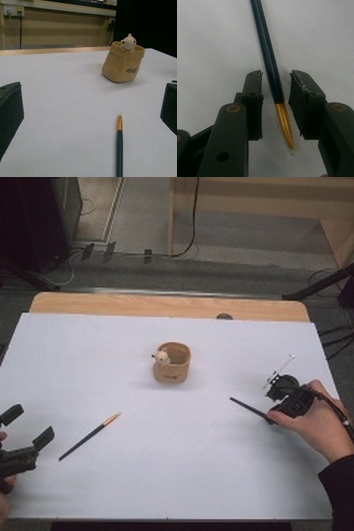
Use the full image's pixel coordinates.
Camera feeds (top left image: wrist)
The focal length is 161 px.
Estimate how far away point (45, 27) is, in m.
1.627
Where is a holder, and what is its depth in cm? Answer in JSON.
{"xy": [123, 63], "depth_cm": 33.9}
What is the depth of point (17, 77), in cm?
31.7
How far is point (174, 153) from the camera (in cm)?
20.8
